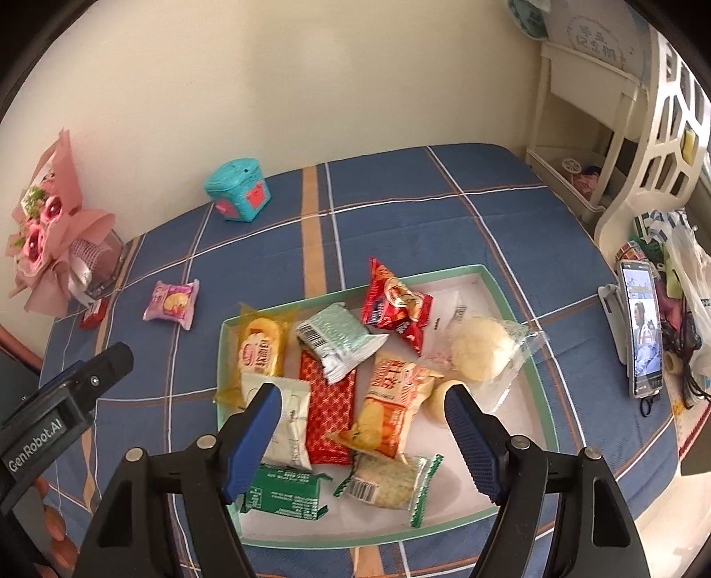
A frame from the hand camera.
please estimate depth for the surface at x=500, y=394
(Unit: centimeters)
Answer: 20.2
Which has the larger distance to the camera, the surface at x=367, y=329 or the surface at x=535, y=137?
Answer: surface at x=535, y=137
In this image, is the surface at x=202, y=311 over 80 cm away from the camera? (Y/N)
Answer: N
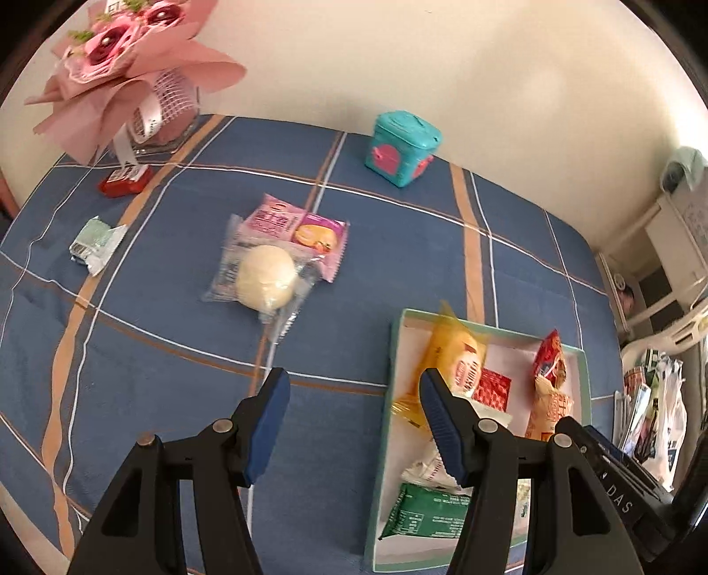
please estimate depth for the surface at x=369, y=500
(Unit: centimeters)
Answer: 18.3
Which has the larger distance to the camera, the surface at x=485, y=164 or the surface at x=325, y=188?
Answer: surface at x=485, y=164
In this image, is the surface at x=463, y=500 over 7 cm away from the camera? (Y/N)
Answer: Y
